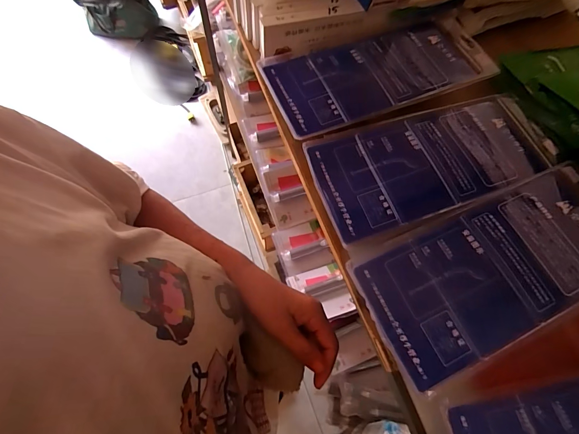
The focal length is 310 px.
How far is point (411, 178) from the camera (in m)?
0.378
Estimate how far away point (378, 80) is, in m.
0.434
